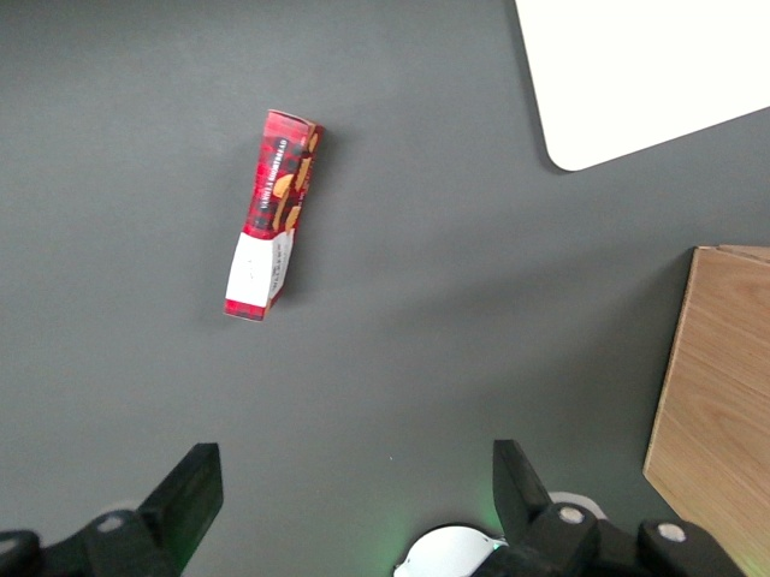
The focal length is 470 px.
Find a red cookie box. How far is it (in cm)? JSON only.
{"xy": [271, 218], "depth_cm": 46.8}
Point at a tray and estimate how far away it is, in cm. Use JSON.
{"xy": [650, 71], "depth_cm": 52.5}
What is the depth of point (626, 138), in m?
0.547
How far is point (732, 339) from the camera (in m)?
0.526
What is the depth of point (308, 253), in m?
0.574
